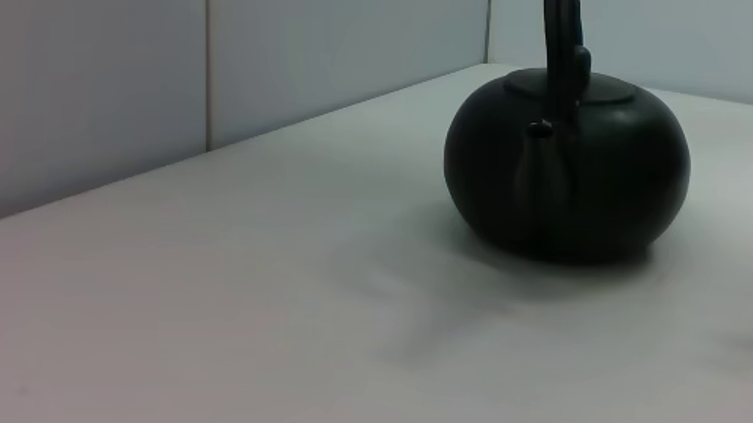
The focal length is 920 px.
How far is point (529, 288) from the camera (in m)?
0.456
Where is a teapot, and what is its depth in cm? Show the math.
Location: (571, 159)
Endpoints: (492, 80), (686, 194)
Span in pixels = sqrt((686 - 492)**2 + (194 - 80)**2) = 225 px
True span ~ 11.8 cm
Depth = focal length * true span / span in pixels = 920 * 11.8 / 225 = 48.2 cm
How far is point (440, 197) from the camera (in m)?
0.575
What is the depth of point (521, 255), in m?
0.493
